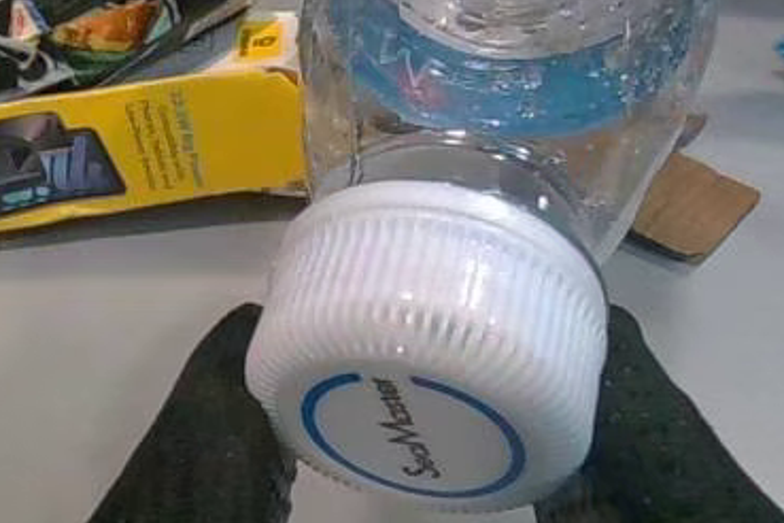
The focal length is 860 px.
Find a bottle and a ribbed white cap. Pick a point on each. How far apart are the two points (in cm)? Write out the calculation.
Bottle: pixel (510, 13), depth ~ 10.0 cm
Ribbed white cap: pixel (430, 341), depth ~ 6.5 cm
Offset in the image plane ~ 3.9 cm
Depth offset = 10.0 - 6.5 = 3.5 cm
Total distance = sqrt(offset in the image plane**2 + depth offset**2) = sqrt(3.9**2 + 3.5**2) = 5.2 cm
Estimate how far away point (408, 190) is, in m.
0.073
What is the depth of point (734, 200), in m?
0.230
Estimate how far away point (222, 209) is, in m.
0.243
